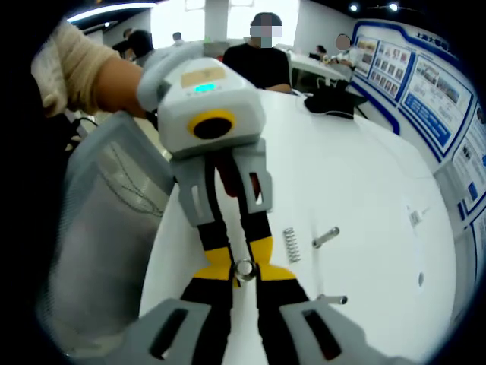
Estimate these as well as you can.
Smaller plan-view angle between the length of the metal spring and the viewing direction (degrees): 11
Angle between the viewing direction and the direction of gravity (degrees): 37
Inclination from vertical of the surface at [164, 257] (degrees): 90
